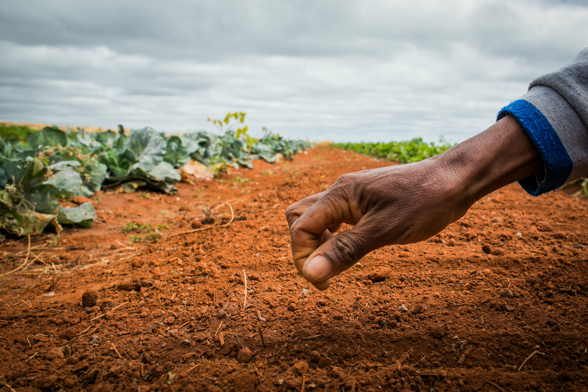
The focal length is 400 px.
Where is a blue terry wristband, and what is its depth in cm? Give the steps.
Position in the image: (543, 145)
Opposite edges: (522, 99), (556, 188)
Size in pixels = √((556 − 522)² + (188 − 99)²) = 95 px
Actual size ≈ 8.5 cm
Depth = focal length × actual size / size in pixels = 400 × 8.5 / 95 = 35.8 cm
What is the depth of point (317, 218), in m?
0.370
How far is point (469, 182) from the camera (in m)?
0.351
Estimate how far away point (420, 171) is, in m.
0.351
